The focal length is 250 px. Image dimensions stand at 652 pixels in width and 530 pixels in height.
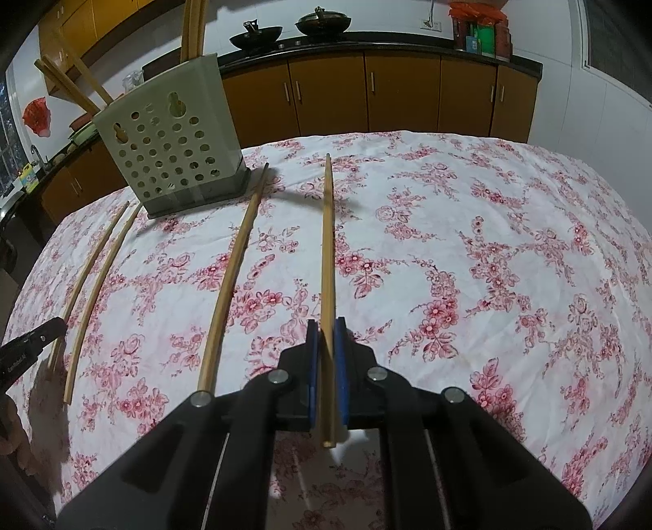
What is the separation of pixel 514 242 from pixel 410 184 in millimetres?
110

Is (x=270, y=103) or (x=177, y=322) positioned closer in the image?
(x=177, y=322)

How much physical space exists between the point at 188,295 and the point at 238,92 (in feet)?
4.36

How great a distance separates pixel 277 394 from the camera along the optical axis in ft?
0.23

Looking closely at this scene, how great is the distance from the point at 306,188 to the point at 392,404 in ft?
0.68

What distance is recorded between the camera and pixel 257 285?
0.16 m

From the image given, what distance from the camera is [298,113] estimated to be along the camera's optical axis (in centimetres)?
116.0

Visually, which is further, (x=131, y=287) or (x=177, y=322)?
(x=131, y=287)

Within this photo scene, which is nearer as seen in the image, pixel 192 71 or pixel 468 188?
pixel 192 71

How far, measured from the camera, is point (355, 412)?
0.07m

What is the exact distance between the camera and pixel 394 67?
95.0cm

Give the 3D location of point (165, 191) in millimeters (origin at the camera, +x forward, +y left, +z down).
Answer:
(220, 170, -80)

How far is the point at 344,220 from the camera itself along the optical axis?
194mm

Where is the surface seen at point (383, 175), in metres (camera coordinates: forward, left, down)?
(0.234, -0.059, -0.090)

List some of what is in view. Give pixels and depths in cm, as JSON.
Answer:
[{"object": "floral cloth", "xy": [489, 245], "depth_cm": 16.1}, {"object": "perforated holder", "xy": [171, 139], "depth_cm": 17.6}]

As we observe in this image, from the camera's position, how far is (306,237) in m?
0.19

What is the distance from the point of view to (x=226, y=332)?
0.459ft

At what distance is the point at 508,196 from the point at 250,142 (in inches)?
54.71
